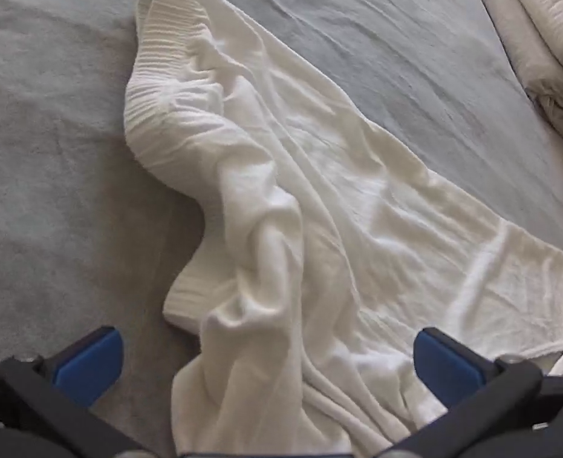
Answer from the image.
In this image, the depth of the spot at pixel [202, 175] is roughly seventeen centimetres.
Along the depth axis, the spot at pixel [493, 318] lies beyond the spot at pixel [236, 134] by fifteen centimetres.
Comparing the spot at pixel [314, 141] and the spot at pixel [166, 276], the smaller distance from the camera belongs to the spot at pixel [166, 276].
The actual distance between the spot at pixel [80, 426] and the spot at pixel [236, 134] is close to twelve centimetres.
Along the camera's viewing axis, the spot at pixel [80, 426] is seven centimetres out.
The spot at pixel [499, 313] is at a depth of thirty-three centimetres.
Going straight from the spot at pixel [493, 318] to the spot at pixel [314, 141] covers twenty centimetres.
